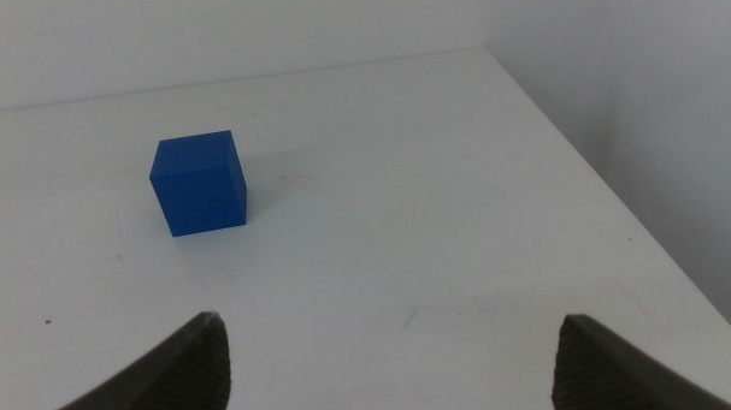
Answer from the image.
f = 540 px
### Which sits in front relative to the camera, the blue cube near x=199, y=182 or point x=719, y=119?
The blue cube near x=199, y=182

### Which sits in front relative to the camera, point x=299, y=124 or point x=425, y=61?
Point x=299, y=124

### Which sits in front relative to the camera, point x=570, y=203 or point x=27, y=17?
Point x=570, y=203

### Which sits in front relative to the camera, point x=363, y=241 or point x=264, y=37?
Point x=363, y=241

